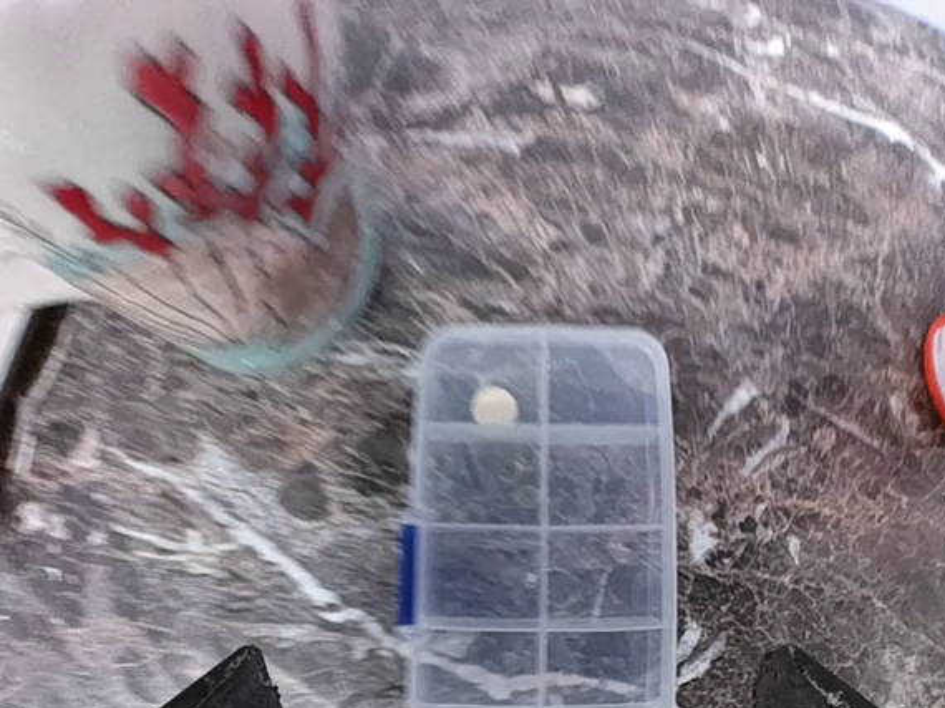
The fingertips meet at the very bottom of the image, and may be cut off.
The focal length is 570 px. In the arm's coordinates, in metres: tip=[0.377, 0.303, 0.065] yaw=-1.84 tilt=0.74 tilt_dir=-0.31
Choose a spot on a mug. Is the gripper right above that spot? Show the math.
Mug: at (183, 174)
Spot straight below the gripper: (510, 648)
Offset right in the picture ≈ -0.055 m
Offset up in the picture ≈ 0.077 m
Picture right, in the arm's axes = (cos(yaw), sin(yaw)) = (cos(-1.84), sin(-1.84)) = (-0.266, -0.964)
Picture up, in the arm's axes = (-sin(yaw), cos(yaw)) = (0.964, -0.266)
Move = offset right * picture right + offset up * picture up = -0.055 * (-0.266, -0.964) + 0.077 * (0.964, -0.266) = (0.089, 0.033) m
Target = tip + move = (0.377, 0.303) + (0.089, 0.033) = (0.466, 0.336) m
Length of the move = sqrt(0.089^2 + 0.033^2) = 0.095 m
Lined up (within 0.02 m)? 0.095 >= 0.02, so no
